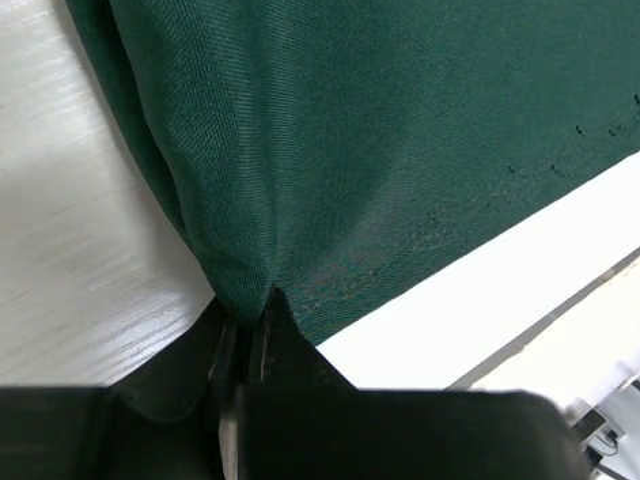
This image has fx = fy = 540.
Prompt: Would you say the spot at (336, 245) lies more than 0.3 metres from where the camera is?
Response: No

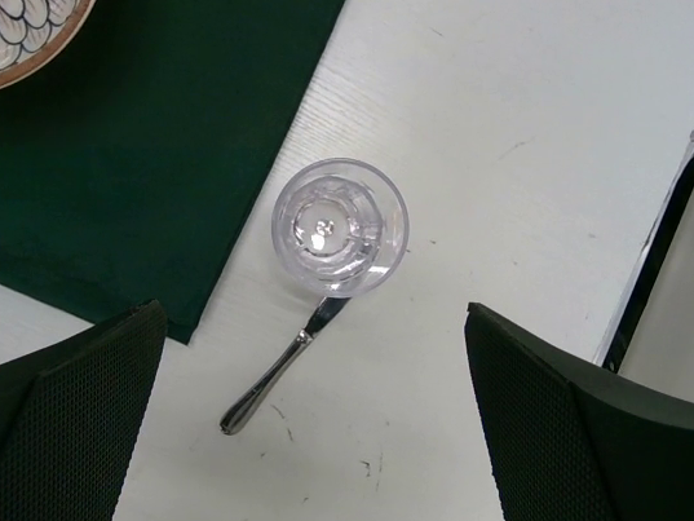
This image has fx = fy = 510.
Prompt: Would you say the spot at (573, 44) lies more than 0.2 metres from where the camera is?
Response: Yes

